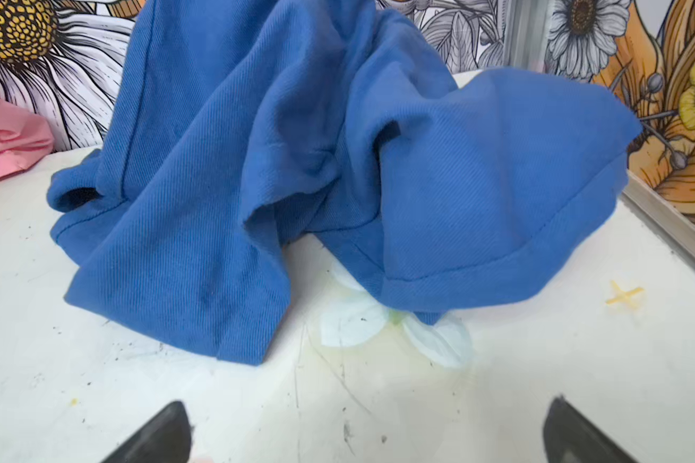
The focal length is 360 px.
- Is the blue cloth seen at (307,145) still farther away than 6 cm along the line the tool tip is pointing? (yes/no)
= yes
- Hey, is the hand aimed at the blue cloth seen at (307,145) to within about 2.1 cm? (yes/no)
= no
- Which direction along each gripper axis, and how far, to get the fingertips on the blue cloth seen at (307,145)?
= 3.2 cm left, then 2.8 cm up, then 14.2 cm forward
